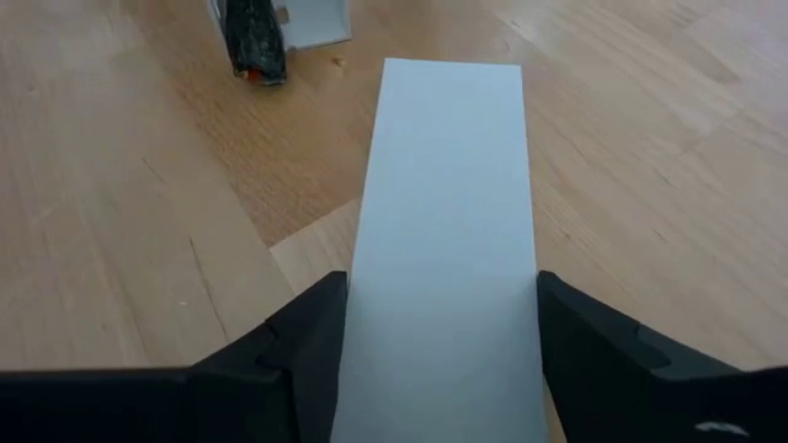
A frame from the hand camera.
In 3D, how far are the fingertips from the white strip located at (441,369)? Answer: Roughly 0.021 meters.
